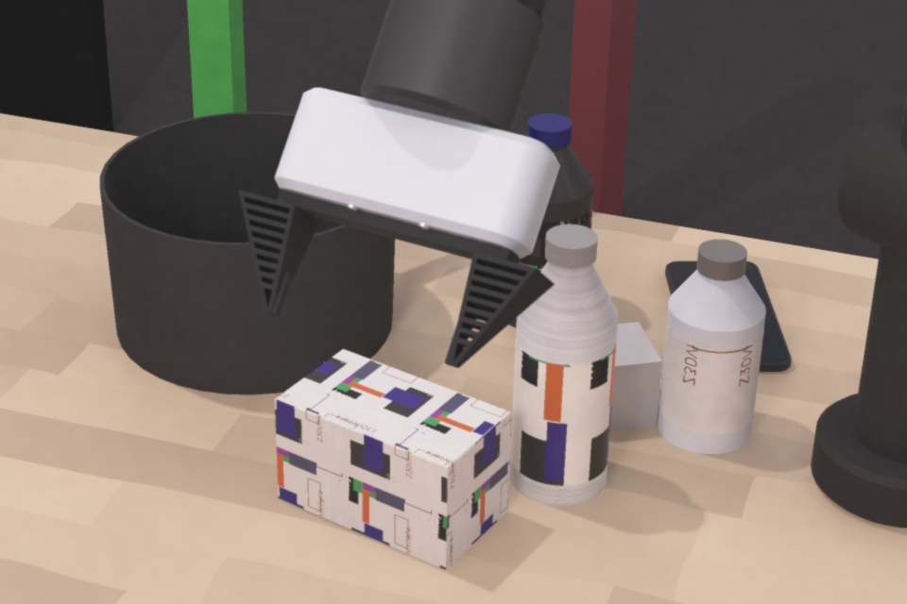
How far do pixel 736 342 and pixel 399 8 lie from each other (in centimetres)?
43.6

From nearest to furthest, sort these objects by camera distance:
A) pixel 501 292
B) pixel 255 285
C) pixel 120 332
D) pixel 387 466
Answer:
pixel 501 292 → pixel 387 466 → pixel 255 285 → pixel 120 332

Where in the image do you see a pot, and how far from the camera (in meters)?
(213, 287), 1.198 meters

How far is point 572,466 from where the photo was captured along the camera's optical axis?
112.7 centimetres

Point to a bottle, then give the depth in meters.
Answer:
[711, 354], 1.154 meters

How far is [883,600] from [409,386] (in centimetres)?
30.1

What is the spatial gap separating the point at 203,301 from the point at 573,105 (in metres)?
1.513

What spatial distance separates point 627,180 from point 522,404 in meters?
1.952

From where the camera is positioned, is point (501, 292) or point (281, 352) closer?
point (501, 292)

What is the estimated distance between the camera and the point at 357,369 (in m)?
1.134

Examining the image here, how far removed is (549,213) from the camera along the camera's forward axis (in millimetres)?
1268

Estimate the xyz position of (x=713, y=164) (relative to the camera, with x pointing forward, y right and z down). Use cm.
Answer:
(309.6, 43.0, -22.7)

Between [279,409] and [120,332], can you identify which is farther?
[120,332]

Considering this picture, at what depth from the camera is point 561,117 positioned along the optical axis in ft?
4.187

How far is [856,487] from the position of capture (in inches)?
44.28

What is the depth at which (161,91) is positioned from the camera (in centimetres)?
331.0

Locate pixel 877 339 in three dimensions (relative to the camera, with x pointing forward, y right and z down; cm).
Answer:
(110.6, 25.0, 2.2)

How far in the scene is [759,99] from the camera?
10.907ft

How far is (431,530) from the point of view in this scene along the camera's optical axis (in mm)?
1078
